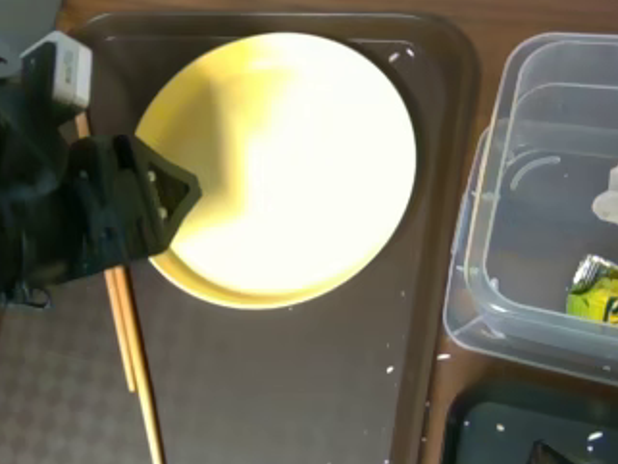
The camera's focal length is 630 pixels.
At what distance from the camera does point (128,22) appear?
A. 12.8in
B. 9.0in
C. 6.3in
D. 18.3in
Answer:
D
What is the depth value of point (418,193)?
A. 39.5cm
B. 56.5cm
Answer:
A
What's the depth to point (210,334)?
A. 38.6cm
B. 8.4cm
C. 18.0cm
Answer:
A
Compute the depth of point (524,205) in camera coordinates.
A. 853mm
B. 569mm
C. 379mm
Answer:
C
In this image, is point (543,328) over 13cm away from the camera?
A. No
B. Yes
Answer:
B
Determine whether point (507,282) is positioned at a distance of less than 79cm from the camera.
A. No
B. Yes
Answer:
B
